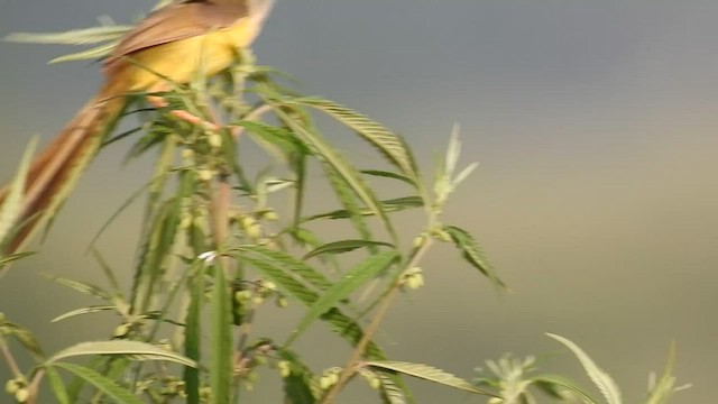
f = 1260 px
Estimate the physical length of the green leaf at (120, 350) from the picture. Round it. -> 5 cm
